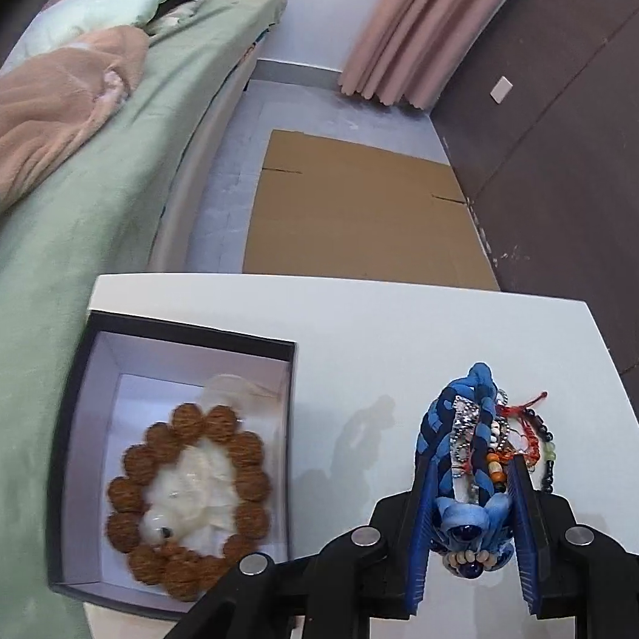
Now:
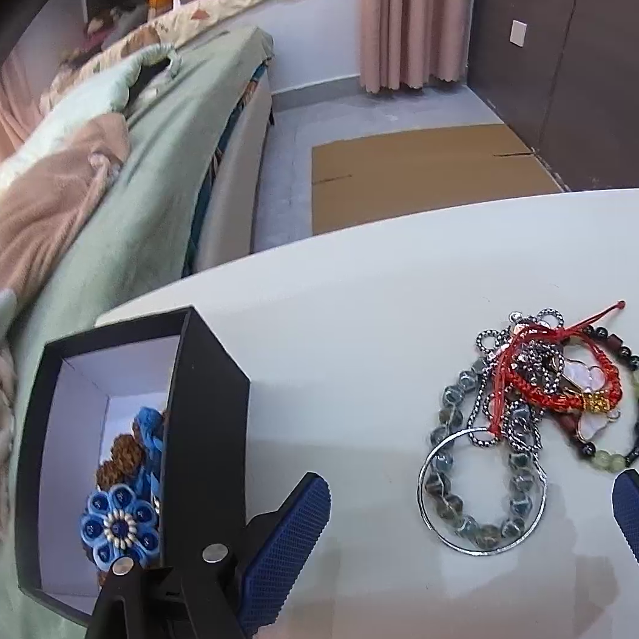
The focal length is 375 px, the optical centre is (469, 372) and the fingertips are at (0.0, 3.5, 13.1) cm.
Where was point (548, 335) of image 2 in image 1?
[500, 409]
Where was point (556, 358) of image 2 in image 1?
[503, 426]
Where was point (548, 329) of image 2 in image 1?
[500, 405]
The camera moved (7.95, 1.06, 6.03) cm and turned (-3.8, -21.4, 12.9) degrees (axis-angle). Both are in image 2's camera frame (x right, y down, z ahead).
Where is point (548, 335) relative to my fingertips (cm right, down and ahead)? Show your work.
Same point in image 1: (500, 409)
Lens distortion: small
Corrected for the turn = (500, 409) rotated by (3.8, 21.4, -12.9) degrees = (657, 361)
Shift in x = 657 - 548 = 109 px
Pixels from centre = 657 - 469 = 188 px
Depth = (focal length * move right - pixels from centre * move ahead) / shift = (375 * 7.95 - 188 * 6.03) / 109 = (2981.25 - 1133.64) / 109 = 1847.61 / 109 = 17.0 cm
Right of the camera = (x - centre x) * depth / focal length = (548 - 469) * 17.0 / 375 = 3.6 cm
Down from the camera = (y - centre y) * depth / focal length = (335 - 372) * 17.0 / 375 = -1.7 cm
Offset = (right, down, depth) - fingertips = (3.6, -1.7, 17.0) - (0.0, 3.5, 13.1) = (3.6, -5.2, 3.9) cm
If I closed now, would that point be between the fingertips? no
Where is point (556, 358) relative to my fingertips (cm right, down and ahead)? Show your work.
Same point in image 1: (503, 426)
Lens distortion: small
Corrected for the turn = (503, 426) rotated by (3.8, 21.4, -12.9) degrees = (665, 379)
Shift in x = 665 - 556 = 109 px
Pixels from centre = 665 - 469 = 196 px
Depth = (focal length * move right - pixels from centre * move ahead) / shift = (375 * 7.95 - 196 * 6.03) / 109 = (2981.25 - 1181.88) / 109 = 1799.37 / 109 = 16.5 cm
Right of the camera = (x - centre x) * depth / focal length = (556 - 469) * 16.5 / 375 = 3.8 cm
Down from the camera = (y - centre y) * depth / focal length = (358 - 372) * 16.5 / 375 = -0.6 cm
Offset = (right, down, depth) - fingertips = (3.8, -0.6, 16.5) - (0.0, 3.5, 13.1) = (3.8, -4.1, 3.4) cm
If I closed now, would that point be between the fingertips? no
